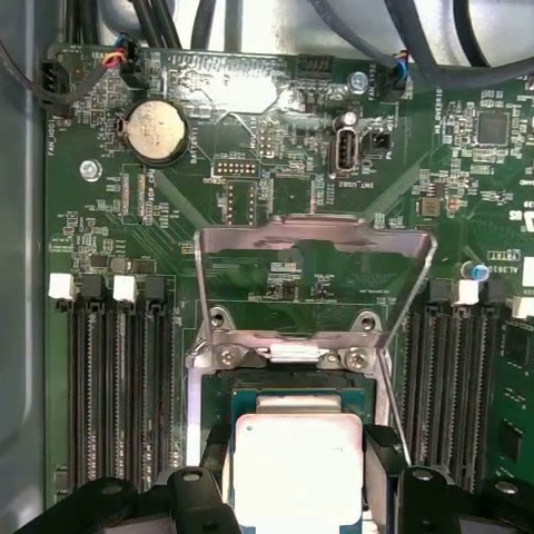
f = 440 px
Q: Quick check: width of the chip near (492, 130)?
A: 12 mm
